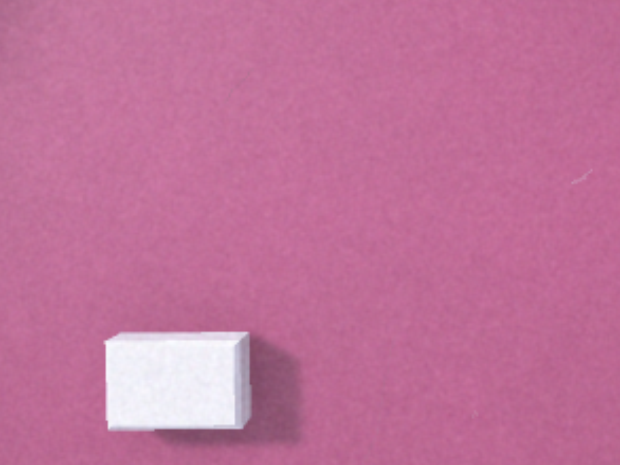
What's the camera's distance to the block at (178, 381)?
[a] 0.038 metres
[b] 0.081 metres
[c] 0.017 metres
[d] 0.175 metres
[d]
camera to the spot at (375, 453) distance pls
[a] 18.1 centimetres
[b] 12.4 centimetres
[a]
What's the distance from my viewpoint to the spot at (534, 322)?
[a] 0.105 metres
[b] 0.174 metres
[b]
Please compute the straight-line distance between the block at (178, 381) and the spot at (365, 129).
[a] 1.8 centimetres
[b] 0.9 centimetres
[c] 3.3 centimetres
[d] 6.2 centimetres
[d]
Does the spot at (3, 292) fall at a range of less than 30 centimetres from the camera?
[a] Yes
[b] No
[a]
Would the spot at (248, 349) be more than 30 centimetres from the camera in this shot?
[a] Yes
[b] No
[b]
